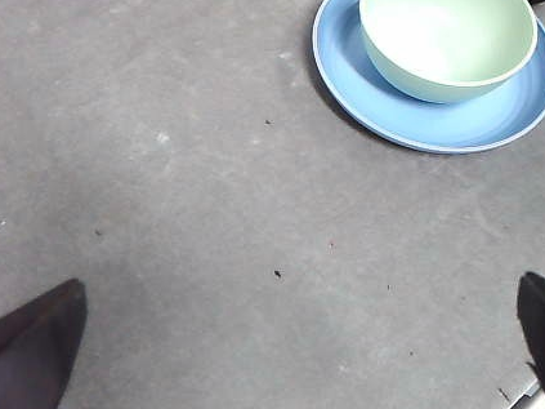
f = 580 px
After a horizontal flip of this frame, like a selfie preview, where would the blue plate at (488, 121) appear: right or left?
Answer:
left
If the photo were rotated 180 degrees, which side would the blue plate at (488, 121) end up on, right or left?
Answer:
left
